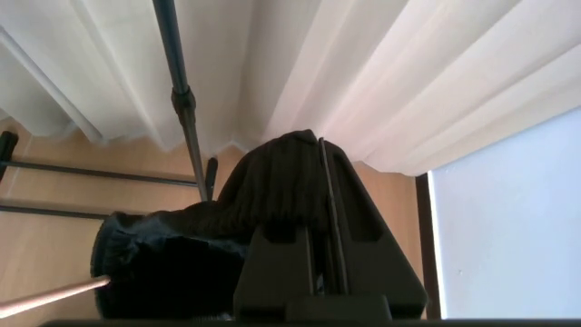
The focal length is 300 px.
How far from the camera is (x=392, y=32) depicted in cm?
59.3

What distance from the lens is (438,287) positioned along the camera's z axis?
4.068 feet

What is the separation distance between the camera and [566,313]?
784mm

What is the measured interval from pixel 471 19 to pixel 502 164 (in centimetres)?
67.5

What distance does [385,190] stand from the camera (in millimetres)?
1429

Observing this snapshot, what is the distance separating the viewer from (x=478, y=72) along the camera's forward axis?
0.702m

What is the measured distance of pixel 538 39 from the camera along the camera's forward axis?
0.594 meters

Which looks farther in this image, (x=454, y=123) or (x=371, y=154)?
(x=371, y=154)

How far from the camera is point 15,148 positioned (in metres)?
1.113

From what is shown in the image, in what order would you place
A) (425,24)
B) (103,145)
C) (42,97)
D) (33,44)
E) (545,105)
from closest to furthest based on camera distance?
(425,24), (33,44), (545,105), (42,97), (103,145)

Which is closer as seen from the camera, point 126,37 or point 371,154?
point 126,37

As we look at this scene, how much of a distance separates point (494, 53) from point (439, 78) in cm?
12.3

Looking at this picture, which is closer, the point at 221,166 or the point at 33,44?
the point at 33,44

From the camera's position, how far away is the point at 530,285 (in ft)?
2.869

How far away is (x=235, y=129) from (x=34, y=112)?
690mm

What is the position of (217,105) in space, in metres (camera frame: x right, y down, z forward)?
(-0.235, -0.186, 0.951)

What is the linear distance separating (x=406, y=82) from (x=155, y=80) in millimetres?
696

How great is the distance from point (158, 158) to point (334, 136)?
731 millimetres

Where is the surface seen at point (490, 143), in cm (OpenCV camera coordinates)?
(71.7, -7.0, 105.1)

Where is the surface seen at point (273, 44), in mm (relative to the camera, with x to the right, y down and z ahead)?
(-38, -272, 675)

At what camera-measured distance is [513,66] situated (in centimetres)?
67.6

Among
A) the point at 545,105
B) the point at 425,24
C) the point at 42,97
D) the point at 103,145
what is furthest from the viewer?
the point at 103,145

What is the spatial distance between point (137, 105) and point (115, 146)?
0.402 m
